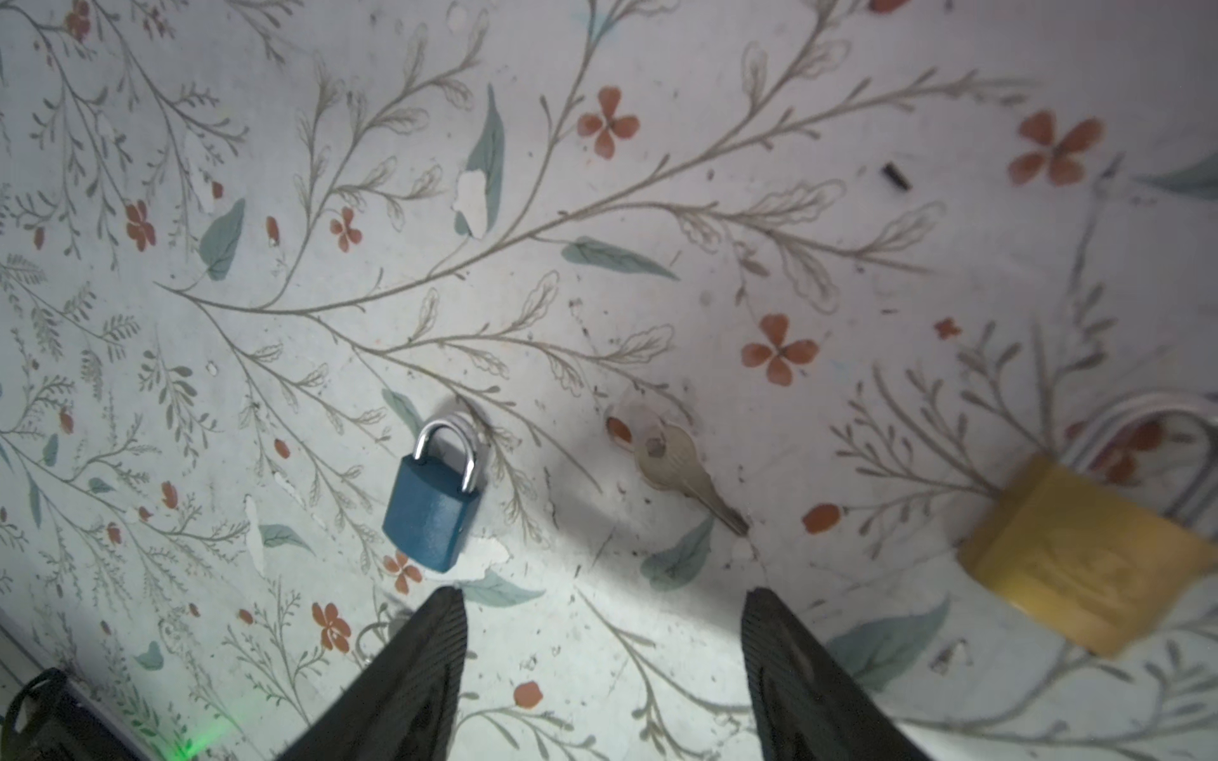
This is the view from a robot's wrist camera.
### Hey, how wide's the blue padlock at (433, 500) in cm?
about 2.5 cm

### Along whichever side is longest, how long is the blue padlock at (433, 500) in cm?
about 4.2 cm

